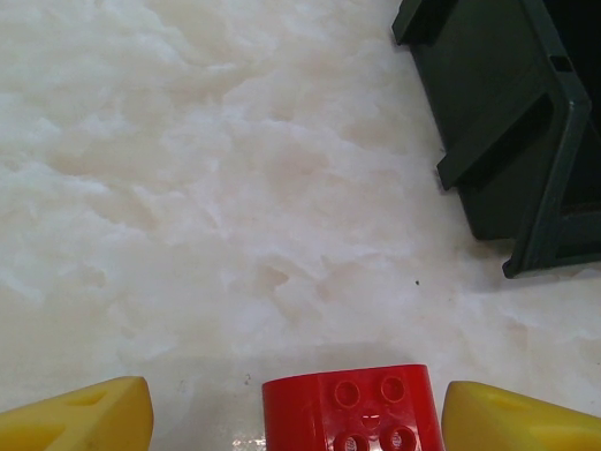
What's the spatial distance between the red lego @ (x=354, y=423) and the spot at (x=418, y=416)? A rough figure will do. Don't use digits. Two centimetres.
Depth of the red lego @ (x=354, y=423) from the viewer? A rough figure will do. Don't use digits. Fourteen centimetres.
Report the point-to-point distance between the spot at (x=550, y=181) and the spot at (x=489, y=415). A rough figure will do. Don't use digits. Eleven centimetres.
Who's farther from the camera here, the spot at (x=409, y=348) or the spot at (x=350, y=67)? The spot at (x=350, y=67).
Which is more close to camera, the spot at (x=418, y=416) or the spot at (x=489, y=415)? The spot at (x=489, y=415).
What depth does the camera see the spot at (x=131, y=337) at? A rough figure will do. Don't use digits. Sixteen centimetres.
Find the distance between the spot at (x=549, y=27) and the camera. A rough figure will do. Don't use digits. Sixteen centimetres.
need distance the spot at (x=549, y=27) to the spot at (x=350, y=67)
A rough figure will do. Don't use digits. Ten centimetres.
